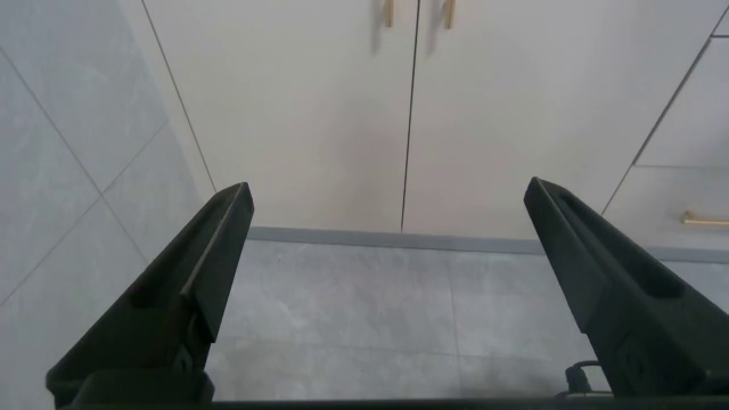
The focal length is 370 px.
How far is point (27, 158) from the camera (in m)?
0.414
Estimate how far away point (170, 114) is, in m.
0.684
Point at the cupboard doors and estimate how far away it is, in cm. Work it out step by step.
Pixel: (295, 114)
Edge pixels: (189, 116), (408, 116)
Span in the image = 408 − 189 = 219 px
Real span ≈ 40.4 cm
Distance = focal length × real span / span in the image = 370 × 40.4 / 219 = 68.3 cm
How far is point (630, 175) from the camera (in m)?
0.692
